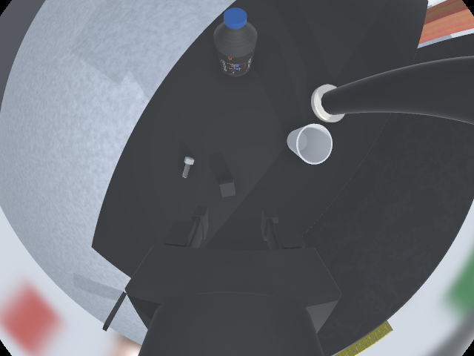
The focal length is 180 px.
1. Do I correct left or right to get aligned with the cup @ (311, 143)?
right
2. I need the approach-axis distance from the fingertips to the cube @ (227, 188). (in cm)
22.1 centimeters
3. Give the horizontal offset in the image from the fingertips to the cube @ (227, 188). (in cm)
left 1.8 centimeters
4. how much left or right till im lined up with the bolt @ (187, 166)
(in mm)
left 107 millimeters
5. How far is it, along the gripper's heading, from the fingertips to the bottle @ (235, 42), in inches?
4.1 inches
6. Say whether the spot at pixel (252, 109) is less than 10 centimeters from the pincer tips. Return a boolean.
false
